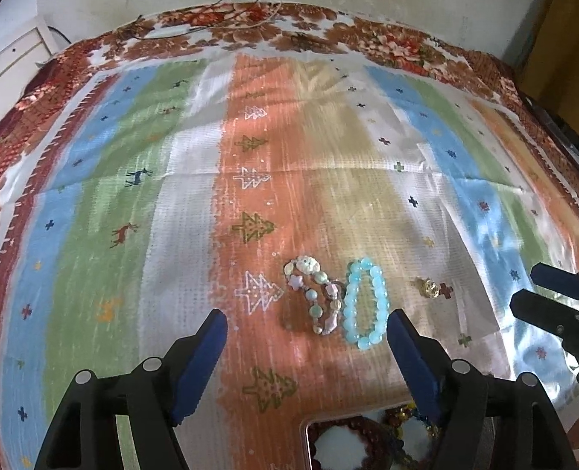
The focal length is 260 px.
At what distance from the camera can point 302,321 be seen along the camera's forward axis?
21.1 cm

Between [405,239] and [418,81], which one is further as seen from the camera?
[418,81]

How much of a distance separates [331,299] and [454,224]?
0.657 feet

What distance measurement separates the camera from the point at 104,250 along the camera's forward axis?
22.1cm

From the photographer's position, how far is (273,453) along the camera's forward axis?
0.143 m

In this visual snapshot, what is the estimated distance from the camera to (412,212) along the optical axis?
28.7cm

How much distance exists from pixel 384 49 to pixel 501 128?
429mm

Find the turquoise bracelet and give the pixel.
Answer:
(365, 303)

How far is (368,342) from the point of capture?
0.201 meters

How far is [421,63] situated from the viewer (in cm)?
63.7

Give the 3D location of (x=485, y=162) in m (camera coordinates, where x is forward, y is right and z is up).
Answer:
(0.389, 0.373, 0.146)

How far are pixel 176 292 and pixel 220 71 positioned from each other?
442mm

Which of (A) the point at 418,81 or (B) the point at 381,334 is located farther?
(A) the point at 418,81

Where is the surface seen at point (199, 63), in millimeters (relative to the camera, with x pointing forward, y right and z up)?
(463, -202, 377)

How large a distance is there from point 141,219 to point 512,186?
61.1 cm

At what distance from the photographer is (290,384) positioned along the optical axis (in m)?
0.181

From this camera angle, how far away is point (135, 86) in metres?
0.412

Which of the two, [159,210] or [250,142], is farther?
[250,142]

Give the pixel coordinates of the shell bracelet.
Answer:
(313, 294)
